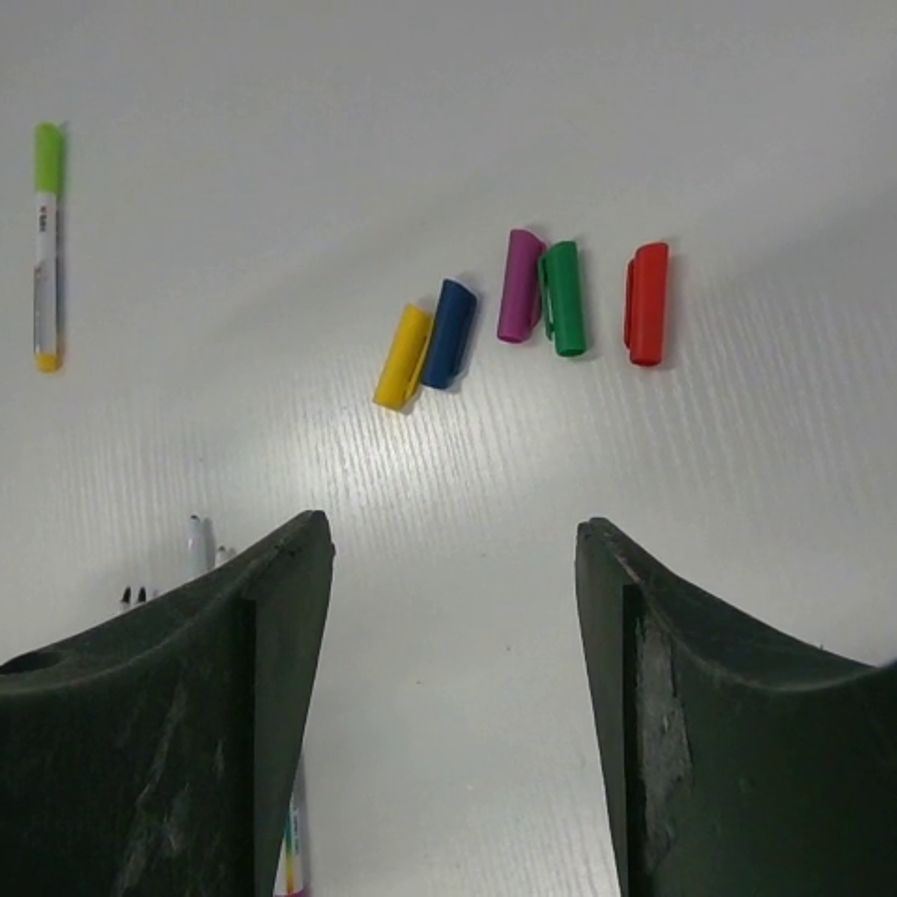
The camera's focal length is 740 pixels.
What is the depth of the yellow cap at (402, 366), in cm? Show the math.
Real size ≈ 4.0 cm
Edges: (389, 408), (422, 310)
Size in pixels = √((422 − 389)² + (408 − 310)²) = 103 px
Depth = focal length × real size / size in pixels = 740 × 4.0 / 103 = 28.7 cm
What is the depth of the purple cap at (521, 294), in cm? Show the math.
Real size ≈ 4.1 cm
Edges: (515, 343), (530, 234)
Size in pixels = √((530 − 515)² + (343 − 234)²) = 110 px
Depth = focal length × real size / size in pixels = 740 × 4.1 / 110 = 27.6 cm
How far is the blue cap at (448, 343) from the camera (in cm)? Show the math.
Real size ≈ 3.9 cm
Edges: (438, 387), (461, 287)
Size in pixels = √((461 − 438)² + (387 − 287)²) = 103 px
Depth = focal length × real size / size in pixels = 740 × 3.9 / 103 = 28.0 cm
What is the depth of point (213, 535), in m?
0.32
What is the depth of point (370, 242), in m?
0.31
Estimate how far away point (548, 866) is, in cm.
24.3
